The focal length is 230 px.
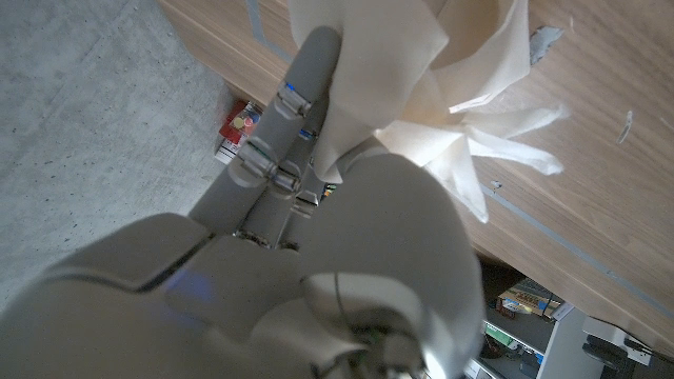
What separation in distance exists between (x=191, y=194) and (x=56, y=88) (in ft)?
2.21

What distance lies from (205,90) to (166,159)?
22.7cm

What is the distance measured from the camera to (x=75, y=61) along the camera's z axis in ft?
1.18

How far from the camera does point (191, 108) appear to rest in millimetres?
685

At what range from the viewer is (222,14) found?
34.4 centimetres

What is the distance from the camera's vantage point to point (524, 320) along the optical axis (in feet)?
6.92

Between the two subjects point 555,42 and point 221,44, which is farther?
point 221,44

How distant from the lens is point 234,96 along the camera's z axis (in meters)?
0.87

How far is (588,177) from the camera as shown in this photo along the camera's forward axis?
258mm

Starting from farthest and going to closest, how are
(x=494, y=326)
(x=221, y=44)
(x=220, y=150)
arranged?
1. (x=494, y=326)
2. (x=220, y=150)
3. (x=221, y=44)

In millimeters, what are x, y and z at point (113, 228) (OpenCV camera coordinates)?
(-603, 86, 641)

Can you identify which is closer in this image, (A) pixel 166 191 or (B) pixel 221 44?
(B) pixel 221 44

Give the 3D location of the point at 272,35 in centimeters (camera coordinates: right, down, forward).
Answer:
(-8.5, -20.9, 33.0)

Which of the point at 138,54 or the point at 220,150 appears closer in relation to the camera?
the point at 138,54

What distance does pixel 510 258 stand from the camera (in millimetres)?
652

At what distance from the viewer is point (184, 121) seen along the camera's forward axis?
69.1 centimetres

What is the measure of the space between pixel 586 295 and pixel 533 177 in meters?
0.54

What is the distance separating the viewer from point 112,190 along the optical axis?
0.56m

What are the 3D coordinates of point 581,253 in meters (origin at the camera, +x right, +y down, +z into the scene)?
(0.442, 0.095, 0.414)

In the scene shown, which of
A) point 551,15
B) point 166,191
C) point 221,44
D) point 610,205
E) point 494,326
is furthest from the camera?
point 494,326

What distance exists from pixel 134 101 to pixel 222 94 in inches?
13.67

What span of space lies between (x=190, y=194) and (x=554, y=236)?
114.4 centimetres

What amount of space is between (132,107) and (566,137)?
0.72 meters
